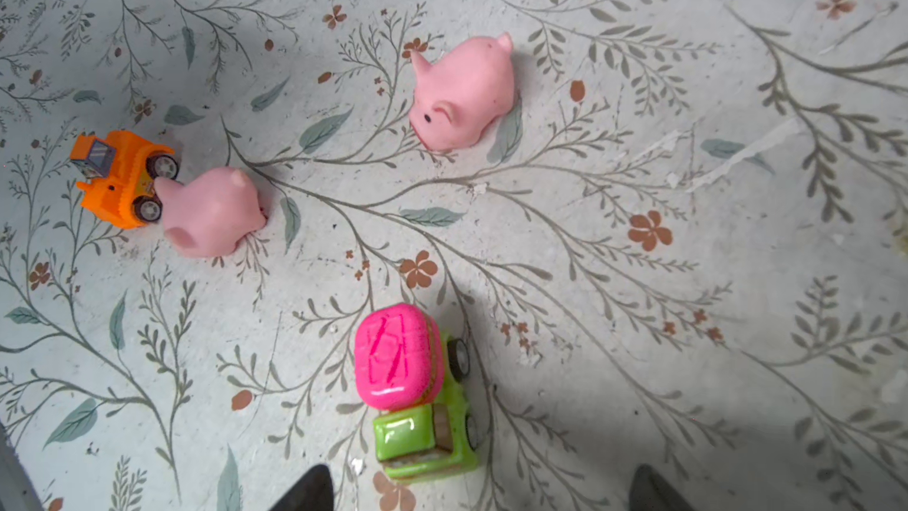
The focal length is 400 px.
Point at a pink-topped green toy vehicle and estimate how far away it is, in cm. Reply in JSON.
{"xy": [414, 363], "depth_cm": 11.6}
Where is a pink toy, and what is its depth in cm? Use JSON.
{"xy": [465, 86], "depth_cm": 14.8}
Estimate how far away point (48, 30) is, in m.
0.297
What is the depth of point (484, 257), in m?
0.154
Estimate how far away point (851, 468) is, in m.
0.109
